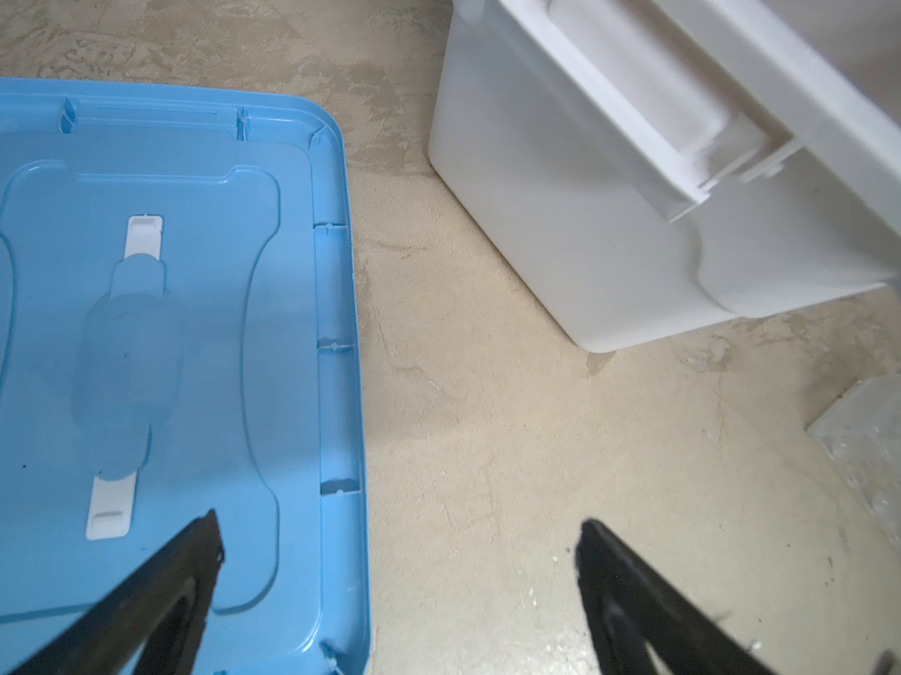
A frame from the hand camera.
Q: hmm, the blue lid located at 53,292... left of my hand or right?
A: Left, as far as I can tell.
Q: Looking at this photo, what's the depth of the blue lid located at 53,292?
A: It's about 8 inches away.
